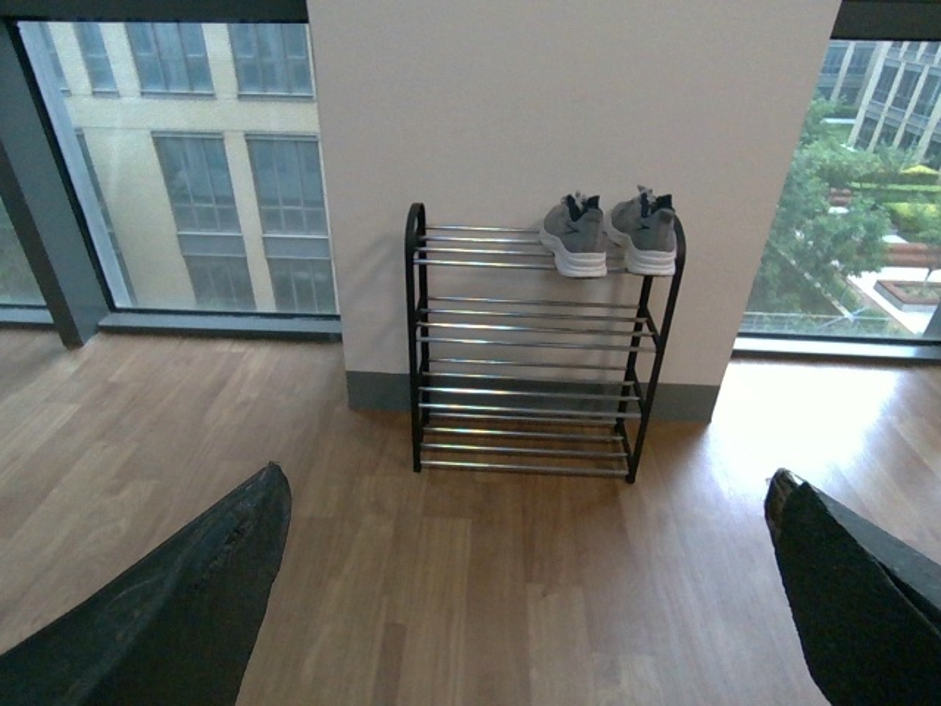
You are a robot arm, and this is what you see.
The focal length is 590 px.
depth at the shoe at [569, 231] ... 99.7 centimeters.
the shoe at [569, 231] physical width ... 11.5 centimeters.
